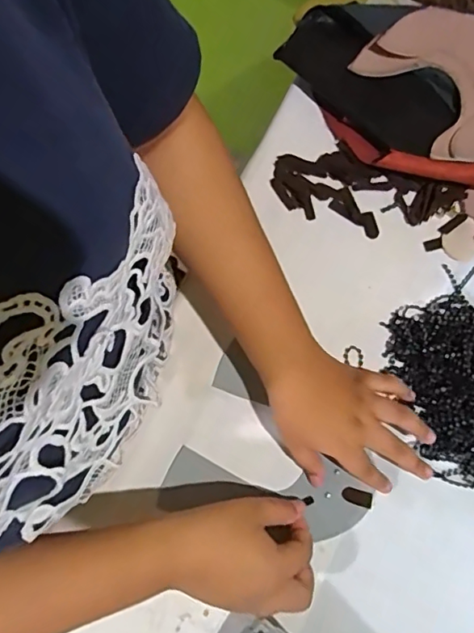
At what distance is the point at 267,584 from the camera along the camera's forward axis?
369 millimetres

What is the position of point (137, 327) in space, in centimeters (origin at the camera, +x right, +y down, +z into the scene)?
(-5.2, 0.5, 27.4)

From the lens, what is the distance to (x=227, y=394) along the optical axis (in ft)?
1.49

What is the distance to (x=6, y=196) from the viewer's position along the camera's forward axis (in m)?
0.17

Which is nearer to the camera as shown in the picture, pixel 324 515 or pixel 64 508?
pixel 64 508

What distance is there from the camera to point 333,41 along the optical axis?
493mm

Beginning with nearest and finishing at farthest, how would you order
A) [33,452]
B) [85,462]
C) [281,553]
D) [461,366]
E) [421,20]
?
1. [33,452]
2. [85,462]
3. [281,553]
4. [461,366]
5. [421,20]

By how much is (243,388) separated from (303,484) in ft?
0.31

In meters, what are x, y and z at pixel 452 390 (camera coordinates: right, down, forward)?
(0.183, 0.062, 0.424)

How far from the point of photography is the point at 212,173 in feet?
1.15

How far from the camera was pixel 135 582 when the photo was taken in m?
0.35

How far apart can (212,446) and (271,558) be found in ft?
0.34

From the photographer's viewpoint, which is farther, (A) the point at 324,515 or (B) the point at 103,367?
(A) the point at 324,515

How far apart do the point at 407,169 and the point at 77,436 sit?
365mm

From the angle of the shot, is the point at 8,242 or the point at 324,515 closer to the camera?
the point at 8,242

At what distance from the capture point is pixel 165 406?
450 millimetres

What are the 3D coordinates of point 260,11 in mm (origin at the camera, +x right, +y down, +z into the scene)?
(38, -496, 779)

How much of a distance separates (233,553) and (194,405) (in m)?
0.13

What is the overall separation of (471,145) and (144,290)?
1.297ft

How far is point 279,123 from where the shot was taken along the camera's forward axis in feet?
1.64

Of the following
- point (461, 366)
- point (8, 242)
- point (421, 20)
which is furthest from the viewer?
point (421, 20)

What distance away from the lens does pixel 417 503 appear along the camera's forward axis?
0.43 metres

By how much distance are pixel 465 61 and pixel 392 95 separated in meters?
0.09
